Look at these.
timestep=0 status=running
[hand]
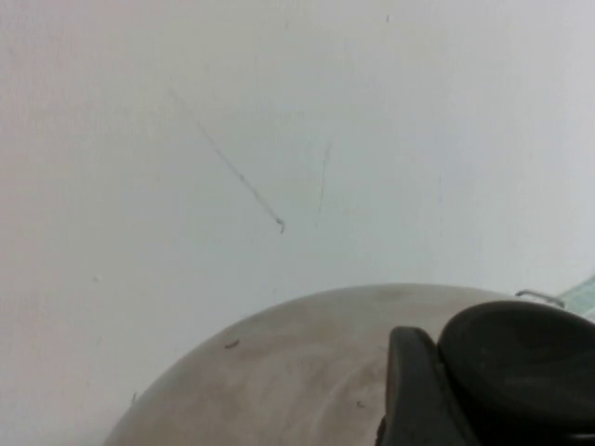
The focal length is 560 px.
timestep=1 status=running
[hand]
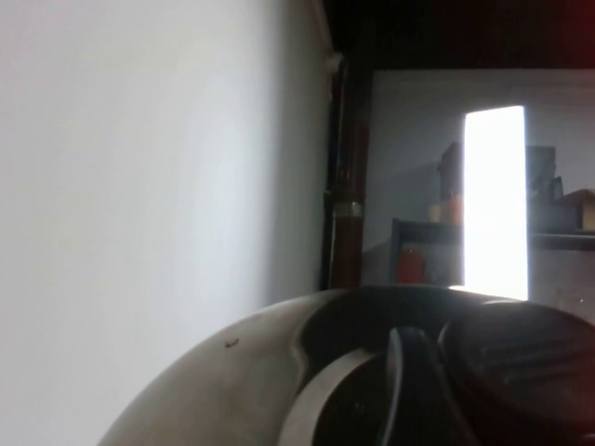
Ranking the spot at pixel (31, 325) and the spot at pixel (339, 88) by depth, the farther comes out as the spot at pixel (339, 88).
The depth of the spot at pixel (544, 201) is 188.4 centimeters.
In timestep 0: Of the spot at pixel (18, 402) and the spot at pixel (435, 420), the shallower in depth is the spot at pixel (435, 420).
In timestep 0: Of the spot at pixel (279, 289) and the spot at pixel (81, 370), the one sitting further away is the spot at pixel (279, 289).
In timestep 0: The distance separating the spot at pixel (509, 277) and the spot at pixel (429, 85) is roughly 32.1 centimeters.
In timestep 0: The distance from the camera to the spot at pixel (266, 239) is 39.7 centimeters.
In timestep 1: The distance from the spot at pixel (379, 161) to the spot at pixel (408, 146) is 12.1 centimeters.
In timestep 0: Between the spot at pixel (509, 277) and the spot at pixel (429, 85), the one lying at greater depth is the spot at pixel (509, 277).
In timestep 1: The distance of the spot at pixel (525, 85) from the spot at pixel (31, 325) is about 200.5 centimeters.
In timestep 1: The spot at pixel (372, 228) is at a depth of 209.6 centimeters.
